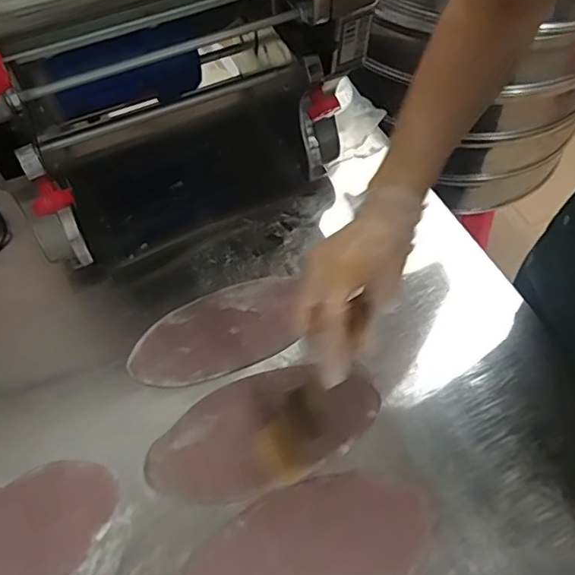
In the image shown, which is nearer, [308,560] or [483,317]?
[308,560]

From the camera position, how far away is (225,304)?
23.04 inches

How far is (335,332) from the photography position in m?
0.421

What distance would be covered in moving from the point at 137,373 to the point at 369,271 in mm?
260

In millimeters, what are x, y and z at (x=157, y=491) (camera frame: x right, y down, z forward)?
(-112, 163, 514)

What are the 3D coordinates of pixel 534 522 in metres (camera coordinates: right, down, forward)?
(0.193, 0.176, 0.500)

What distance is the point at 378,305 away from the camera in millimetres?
430

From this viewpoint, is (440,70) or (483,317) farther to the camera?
(483,317)

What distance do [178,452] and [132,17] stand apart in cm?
37.3

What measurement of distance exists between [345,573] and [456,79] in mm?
392

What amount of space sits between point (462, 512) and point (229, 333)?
24.7cm

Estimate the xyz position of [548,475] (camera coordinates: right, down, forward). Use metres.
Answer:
(0.215, 0.146, 0.517)

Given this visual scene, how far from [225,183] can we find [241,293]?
0.171 metres

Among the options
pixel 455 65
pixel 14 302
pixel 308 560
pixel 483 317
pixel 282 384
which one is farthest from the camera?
pixel 483 317

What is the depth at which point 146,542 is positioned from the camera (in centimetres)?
49.8

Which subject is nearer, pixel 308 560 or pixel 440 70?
pixel 440 70

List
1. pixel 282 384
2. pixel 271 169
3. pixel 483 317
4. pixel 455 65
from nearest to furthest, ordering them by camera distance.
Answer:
pixel 455 65 → pixel 282 384 → pixel 271 169 → pixel 483 317

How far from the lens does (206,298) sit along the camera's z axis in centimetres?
58.7

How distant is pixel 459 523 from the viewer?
50.0 cm

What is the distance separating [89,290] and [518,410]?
17.64 inches

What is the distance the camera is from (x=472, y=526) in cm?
49.9

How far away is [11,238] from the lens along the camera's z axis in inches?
25.43

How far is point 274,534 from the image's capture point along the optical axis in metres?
0.493
